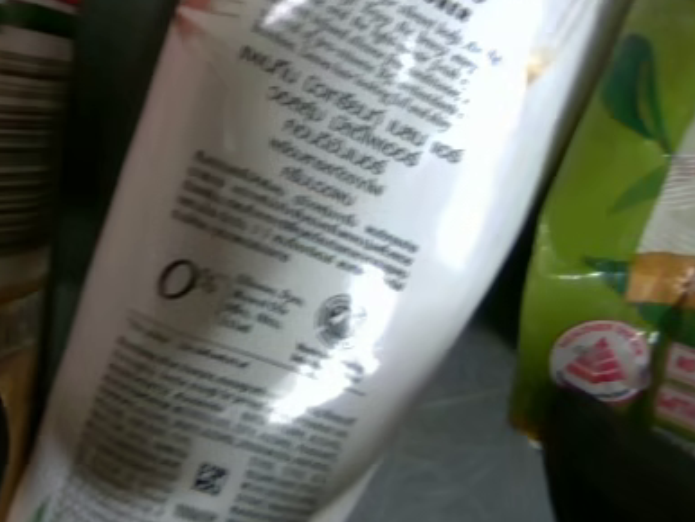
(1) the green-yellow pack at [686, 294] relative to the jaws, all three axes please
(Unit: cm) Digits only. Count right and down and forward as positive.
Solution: +5.9, -2.7, -0.3
